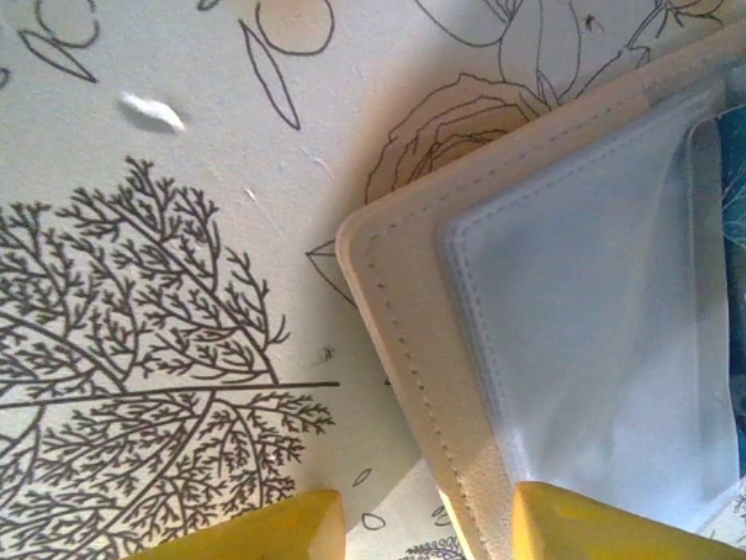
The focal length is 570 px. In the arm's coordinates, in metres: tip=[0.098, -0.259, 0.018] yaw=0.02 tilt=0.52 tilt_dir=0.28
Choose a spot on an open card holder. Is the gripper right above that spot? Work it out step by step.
Open card holder: at (414, 347)
Where the gripper would land: (408, 491)
Gap right in the picture ≈ -0.001 m
Gap up in the picture ≈ 0.030 m
Picture right, in the arm's axes = (cos(yaw), sin(yaw)) = (cos(0.02), sin(0.02)) = (1.000, 0.020)
Picture up, in the arm's axes = (-sin(yaw), cos(yaw)) = (-0.020, 1.000)
Move = gap right × picture right + gap up × picture up = -0.001 × (1.000, 0.020) + 0.030 × (-0.020, 1.000) = (-0.002, 0.030) m
Goal = tip + move = (0.098, -0.259) + (-0.002, 0.030) = (0.096, -0.229) m
Distance to move = √((-0.002)² + 0.030²) = 0.030 m
Lined up (within 0.02 m)? 0.030 ≥ 0.02, so no
